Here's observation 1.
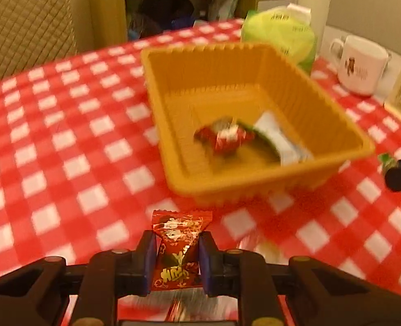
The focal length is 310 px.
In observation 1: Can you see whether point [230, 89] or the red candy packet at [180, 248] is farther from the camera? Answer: point [230, 89]
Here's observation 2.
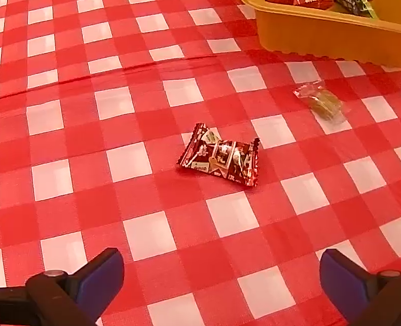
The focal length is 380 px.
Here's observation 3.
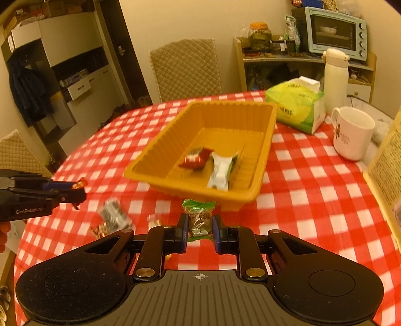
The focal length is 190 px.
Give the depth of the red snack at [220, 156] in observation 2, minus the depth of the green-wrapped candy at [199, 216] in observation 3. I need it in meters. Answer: 0.117
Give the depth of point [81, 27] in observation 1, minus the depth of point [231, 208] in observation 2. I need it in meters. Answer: 0.963
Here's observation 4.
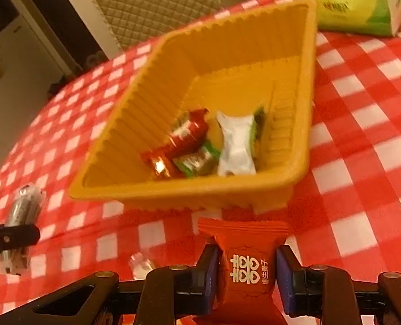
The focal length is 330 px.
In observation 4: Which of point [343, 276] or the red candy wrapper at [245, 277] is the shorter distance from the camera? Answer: point [343, 276]
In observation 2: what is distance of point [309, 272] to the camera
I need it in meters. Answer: 0.224
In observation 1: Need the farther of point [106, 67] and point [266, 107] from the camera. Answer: point [106, 67]
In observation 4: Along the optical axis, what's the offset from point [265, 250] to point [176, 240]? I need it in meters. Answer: 0.171
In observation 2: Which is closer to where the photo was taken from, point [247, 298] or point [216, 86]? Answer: point [247, 298]
